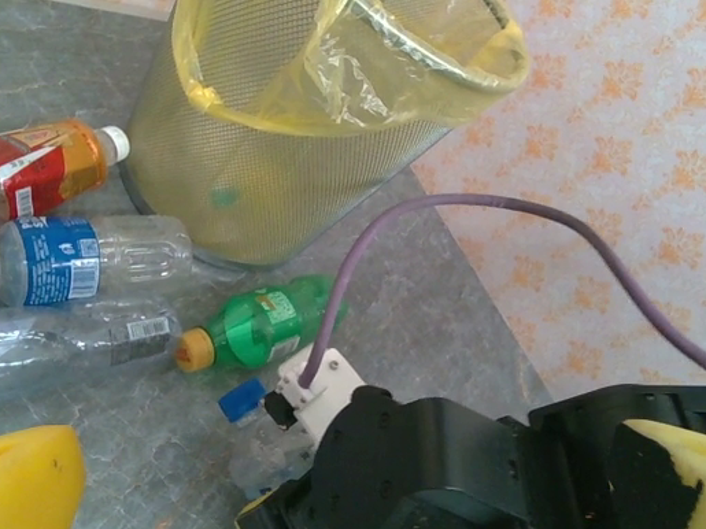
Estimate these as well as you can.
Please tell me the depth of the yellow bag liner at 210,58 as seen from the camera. 348 mm.
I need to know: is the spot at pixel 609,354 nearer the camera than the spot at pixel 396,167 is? No.
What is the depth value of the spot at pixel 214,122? 375 mm.
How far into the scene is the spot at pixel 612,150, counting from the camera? 698 mm.
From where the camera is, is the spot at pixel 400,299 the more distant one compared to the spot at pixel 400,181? No.
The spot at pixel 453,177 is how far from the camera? 850 mm.
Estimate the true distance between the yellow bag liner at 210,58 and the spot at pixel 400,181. 466 mm.
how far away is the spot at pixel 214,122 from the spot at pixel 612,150 540 mm.
